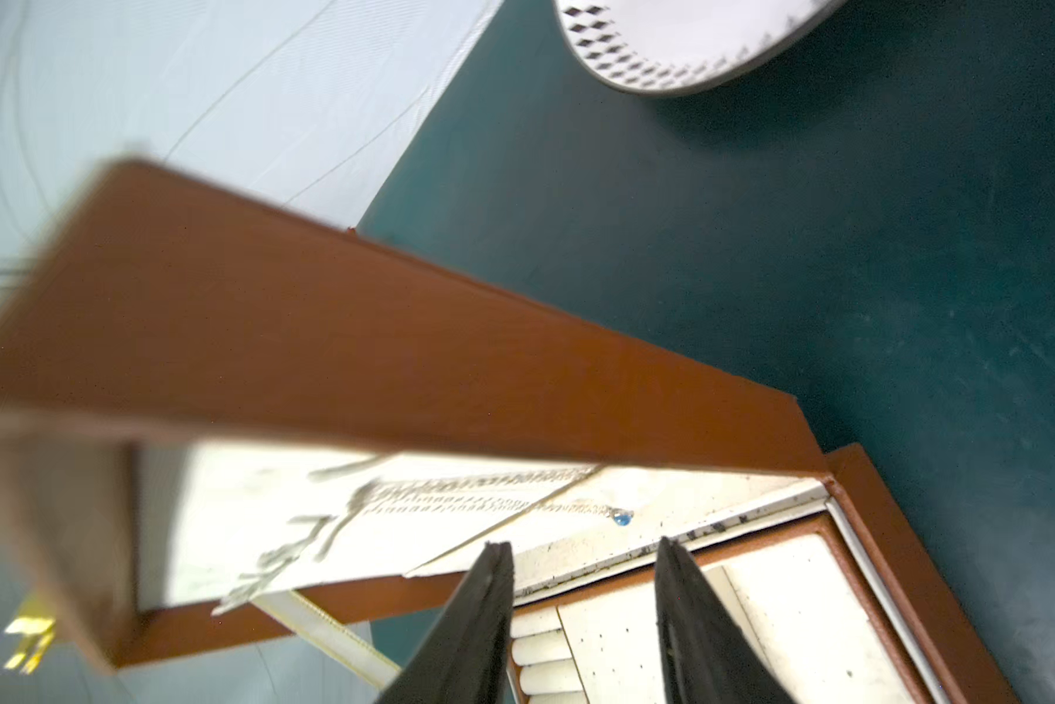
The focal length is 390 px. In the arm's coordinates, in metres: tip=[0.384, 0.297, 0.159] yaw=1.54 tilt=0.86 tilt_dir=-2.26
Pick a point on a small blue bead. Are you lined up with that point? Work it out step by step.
Small blue bead: pixel (620, 517)
Spot straight below the gripper: (721, 483)
Gap right in the picture: about -0.046 m
Gap up in the picture: about -0.023 m
Picture right, in the arm's axes = (cos(yaw), sin(yaw)) = (cos(1.54), sin(1.54)) = (0.031, 1.000)
Picture up, in the arm's axes = (-sin(yaw), cos(yaw)) = (-1.000, 0.031)
Move = gap right * picture right + gap up * picture up = -0.046 * (0.031, 1.000) + (-0.023) * (-1.000, 0.031) = (0.022, -0.047) m
Target = tip + move = (0.384, 0.297) + (0.022, -0.047) = (0.406, 0.250) m
Distance to move = sqrt(0.022^2 + (-0.047)^2) = 0.052 m
Lined up (within 0.02 m)? 0.052 >= 0.02, so no
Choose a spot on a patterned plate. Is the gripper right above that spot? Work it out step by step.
Patterned plate: pixel (681, 49)
Spot straight below the gripper: (721, 483)
Gap right in the picture: about -0.041 m
Gap up in the picture: about 0.207 m
Picture right, in the arm's axes = (cos(yaw), sin(yaw)) = (cos(1.54), sin(1.54)) = (0.031, 1.000)
Picture up, in the arm's axes = (-sin(yaw), cos(yaw)) = (-1.000, 0.031)
Move = gap right * picture right + gap up * picture up = -0.041 * (0.031, 1.000) + 0.207 * (-1.000, 0.031) = (-0.208, -0.035) m
Target = tip + move = (0.384, 0.297) + (-0.208, -0.035) = (0.176, 0.262) m
Distance to move = sqrt((-0.208)^2 + (-0.035)^2) = 0.211 m
Lined up (within 0.02 m)? 0.211 >= 0.02, so no
